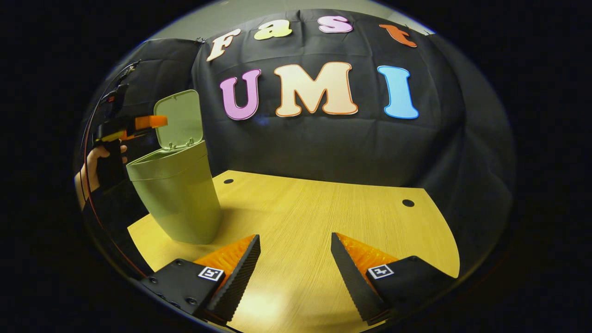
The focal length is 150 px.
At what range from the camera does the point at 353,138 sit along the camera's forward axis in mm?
566

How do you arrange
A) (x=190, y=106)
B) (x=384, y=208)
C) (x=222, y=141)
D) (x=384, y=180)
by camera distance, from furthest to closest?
(x=222, y=141)
(x=384, y=180)
(x=384, y=208)
(x=190, y=106)

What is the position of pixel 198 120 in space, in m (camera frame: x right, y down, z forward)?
(-0.296, -0.171, 0.344)

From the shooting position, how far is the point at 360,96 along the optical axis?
0.484 metres

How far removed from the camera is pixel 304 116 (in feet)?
1.908

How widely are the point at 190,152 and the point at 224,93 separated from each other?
0.592 m

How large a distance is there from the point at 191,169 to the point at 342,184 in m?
0.569

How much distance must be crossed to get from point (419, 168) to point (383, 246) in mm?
486

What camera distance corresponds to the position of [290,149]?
2.207 feet

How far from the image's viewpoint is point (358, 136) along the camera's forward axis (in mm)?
554

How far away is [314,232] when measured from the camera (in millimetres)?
366

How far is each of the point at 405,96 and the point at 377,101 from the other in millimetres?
149

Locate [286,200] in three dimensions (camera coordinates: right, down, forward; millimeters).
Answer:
(-37, 122, 523)

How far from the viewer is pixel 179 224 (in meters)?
0.257

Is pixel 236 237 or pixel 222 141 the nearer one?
pixel 236 237

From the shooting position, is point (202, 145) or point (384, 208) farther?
point (384, 208)

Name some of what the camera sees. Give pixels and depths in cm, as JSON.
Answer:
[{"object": "bin", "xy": [178, 194], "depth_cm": 23.7}, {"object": "wooden table", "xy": [323, 212], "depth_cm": 44.8}]

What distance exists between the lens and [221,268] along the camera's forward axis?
0.238 ft
